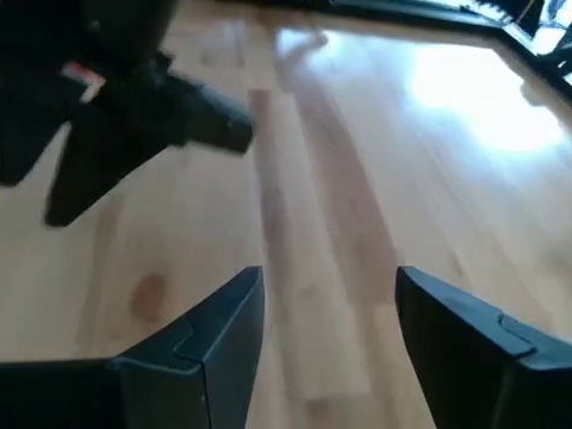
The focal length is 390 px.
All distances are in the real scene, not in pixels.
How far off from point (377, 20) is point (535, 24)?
2578mm

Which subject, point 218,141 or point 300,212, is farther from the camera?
point 300,212

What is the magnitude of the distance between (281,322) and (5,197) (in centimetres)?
18.0

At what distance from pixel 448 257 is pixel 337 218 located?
0.080m

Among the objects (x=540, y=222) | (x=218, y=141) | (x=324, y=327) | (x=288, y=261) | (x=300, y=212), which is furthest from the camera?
(x=540, y=222)

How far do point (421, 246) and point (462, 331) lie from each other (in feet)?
0.671

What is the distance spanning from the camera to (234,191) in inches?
10.65

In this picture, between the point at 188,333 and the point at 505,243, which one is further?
the point at 505,243

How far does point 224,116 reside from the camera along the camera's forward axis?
15.8cm

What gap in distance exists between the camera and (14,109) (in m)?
0.204

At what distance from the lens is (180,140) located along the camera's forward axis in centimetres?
15.0

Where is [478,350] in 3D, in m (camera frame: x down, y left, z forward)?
(0.023, -0.032, 0.064)

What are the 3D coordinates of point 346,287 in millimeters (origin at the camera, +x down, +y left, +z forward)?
(44, -36, 231)

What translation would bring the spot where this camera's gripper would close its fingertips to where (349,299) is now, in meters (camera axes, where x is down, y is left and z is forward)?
(0.031, -0.023, 0.116)

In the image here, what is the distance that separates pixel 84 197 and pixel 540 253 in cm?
30.2

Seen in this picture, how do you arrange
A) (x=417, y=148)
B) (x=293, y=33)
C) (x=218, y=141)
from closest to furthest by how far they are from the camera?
(x=218, y=141) < (x=417, y=148) < (x=293, y=33)

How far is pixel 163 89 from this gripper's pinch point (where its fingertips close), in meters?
0.096

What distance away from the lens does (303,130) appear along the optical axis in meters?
0.335

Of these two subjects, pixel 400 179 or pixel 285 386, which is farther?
pixel 400 179

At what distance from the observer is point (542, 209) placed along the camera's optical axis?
0.316 metres

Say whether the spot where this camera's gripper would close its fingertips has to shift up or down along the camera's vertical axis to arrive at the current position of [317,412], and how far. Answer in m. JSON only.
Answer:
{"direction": "down", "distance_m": 0.074}

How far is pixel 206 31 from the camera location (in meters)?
0.437

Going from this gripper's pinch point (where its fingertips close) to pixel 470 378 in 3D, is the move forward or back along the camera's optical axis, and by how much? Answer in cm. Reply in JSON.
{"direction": "back", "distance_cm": 4.1}

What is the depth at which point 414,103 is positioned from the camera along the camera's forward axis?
40.5cm

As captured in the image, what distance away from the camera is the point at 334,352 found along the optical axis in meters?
0.202

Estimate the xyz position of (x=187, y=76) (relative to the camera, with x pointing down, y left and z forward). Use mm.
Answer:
(-128, 91, 364)

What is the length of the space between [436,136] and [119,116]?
0.299m
